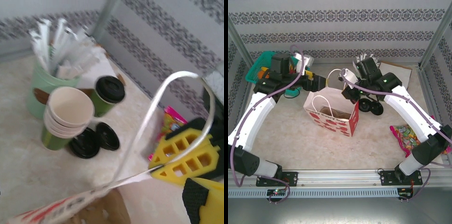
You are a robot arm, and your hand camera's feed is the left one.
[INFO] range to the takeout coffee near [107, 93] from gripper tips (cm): 39.6
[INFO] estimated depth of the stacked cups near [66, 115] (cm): 43.6
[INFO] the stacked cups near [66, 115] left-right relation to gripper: left
